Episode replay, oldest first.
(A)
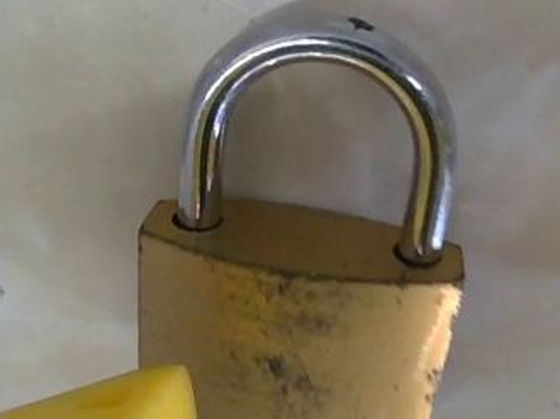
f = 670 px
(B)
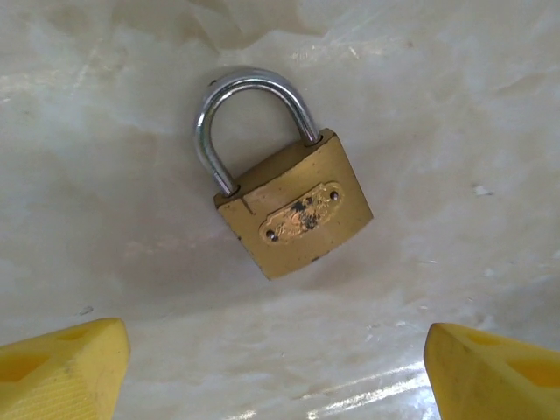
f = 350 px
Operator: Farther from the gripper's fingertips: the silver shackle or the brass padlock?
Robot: The silver shackle.
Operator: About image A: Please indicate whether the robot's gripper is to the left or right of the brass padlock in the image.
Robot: Right.
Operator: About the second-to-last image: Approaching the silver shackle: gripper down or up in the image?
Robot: Up.
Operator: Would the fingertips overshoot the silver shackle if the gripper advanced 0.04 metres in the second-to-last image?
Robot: Yes.
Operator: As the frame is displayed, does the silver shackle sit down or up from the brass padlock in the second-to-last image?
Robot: Up.
